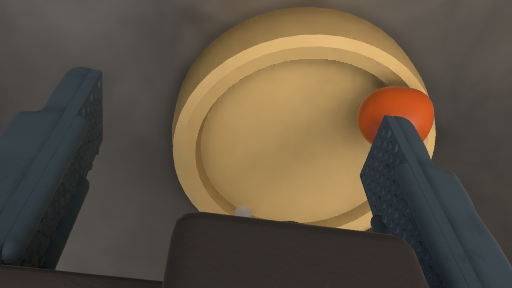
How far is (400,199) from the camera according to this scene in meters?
0.134

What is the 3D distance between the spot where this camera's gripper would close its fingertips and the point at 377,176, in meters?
0.049

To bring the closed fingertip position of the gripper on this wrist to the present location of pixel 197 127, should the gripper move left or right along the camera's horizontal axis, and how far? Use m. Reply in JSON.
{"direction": "left", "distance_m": 0.021}

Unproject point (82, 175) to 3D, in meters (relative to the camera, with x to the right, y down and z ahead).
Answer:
(-0.052, 0.009, 0.135)

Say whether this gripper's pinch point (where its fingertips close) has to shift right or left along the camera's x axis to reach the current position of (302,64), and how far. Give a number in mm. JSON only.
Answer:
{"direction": "right", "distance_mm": 24}

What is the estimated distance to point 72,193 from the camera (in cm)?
12.7

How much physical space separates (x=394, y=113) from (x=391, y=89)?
0.038 feet

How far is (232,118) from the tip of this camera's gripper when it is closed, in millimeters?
47

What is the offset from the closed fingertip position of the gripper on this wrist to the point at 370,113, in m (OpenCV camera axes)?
(0.049, -0.006, 0.015)

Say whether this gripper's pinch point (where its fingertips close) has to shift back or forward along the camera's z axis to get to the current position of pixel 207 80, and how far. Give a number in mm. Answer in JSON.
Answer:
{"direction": "forward", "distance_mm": 26}

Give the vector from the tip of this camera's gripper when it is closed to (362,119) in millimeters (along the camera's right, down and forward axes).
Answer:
(47, -4, 19)

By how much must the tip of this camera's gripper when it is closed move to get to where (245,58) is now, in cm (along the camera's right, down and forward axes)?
(0.1, -2.8, 2.0)

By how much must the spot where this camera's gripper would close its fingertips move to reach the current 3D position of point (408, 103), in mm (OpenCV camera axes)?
(62, -9, 11)

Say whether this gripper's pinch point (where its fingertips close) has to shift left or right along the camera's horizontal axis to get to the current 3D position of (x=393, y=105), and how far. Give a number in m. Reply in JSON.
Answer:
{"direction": "right", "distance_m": 0.057}

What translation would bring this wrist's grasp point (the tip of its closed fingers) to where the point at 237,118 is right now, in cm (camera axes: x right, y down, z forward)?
(-0.4, -0.6, 4.7)

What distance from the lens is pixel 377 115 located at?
0.563 feet

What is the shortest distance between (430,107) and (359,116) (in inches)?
1.04

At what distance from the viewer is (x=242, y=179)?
0.226 meters

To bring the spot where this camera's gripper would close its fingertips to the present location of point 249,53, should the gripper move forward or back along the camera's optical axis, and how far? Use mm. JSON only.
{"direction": "forward", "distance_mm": 19}

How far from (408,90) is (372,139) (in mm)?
23
